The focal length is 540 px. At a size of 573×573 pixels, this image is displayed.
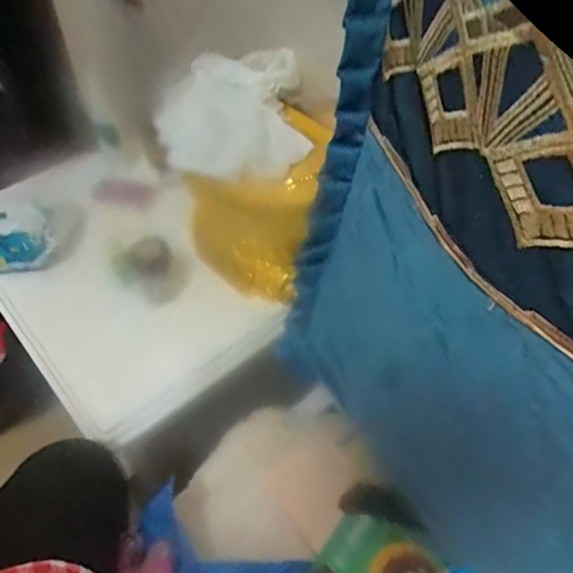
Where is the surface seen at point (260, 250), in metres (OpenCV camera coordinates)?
(-0.032, -0.044, 0.669)

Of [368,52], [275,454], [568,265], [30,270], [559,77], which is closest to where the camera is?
[559,77]

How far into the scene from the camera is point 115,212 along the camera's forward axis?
2.292 feet

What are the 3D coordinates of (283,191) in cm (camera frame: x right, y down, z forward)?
(-0.4, -10.7, 60.8)

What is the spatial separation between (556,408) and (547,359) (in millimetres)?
31

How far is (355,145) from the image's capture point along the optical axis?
410mm

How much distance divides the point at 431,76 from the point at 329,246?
20.0 centimetres

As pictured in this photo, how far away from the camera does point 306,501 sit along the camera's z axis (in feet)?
1.789

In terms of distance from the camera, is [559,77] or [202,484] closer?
[559,77]

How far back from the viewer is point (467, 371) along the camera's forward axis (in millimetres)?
332

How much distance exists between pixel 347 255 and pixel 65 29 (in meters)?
0.920

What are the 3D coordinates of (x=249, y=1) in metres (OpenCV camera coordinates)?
(-0.059, -0.453, 0.860)

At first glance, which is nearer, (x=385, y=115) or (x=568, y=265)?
(x=568, y=265)

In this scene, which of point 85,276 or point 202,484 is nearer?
point 202,484

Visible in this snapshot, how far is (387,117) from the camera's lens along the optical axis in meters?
0.364

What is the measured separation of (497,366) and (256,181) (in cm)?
37.4

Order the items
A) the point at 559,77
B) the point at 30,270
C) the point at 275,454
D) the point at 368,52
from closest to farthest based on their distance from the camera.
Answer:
the point at 559,77 < the point at 368,52 < the point at 275,454 < the point at 30,270

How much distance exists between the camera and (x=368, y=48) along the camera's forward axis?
0.358m

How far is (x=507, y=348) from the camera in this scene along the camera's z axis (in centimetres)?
29.6

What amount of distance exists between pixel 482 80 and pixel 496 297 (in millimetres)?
111

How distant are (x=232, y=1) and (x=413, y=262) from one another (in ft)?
2.184

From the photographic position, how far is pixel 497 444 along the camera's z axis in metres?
0.342

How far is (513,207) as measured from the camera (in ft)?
0.850
